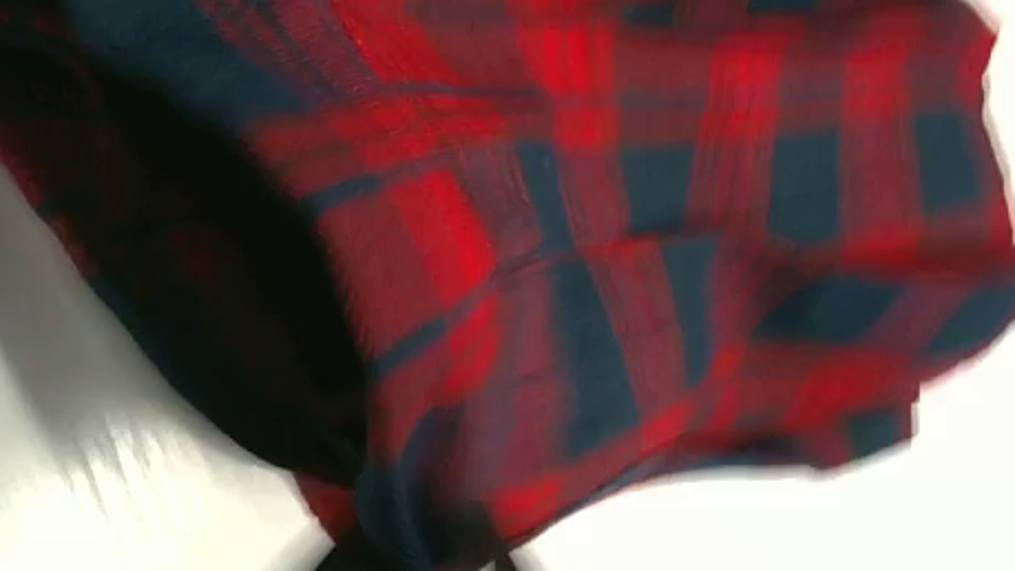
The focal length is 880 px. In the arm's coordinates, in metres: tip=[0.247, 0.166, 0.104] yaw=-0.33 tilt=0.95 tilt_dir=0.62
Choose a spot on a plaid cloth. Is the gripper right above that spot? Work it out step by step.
Plaid cloth: at (511, 193)
Where the gripper would land: (226, 453)
Offset right in the image ≈ 0.067 m
Offset up in the image ≈ 0.062 m
Image right, in the arm's axes = (cos(yaw), sin(yaw)) = (cos(-0.33), sin(-0.33)) = (0.946, -0.324)
Image up, in the arm's axes = (-sin(yaw), cos(yaw)) = (0.324, 0.946)
Move = offset right * image right + offset up * image up = 0.067 * (0.946, -0.324) + 0.062 * (0.324, 0.946) = (0.083, 0.037) m
Goal = tip + move = (0.247, 0.166) + (0.083, 0.037) = (0.330, 0.203) m
Length of the move = sqrt(0.083^2 + 0.037^2) = 0.091 m
Lined up (within 0.02 m)? 0.091 >= 0.02, so no
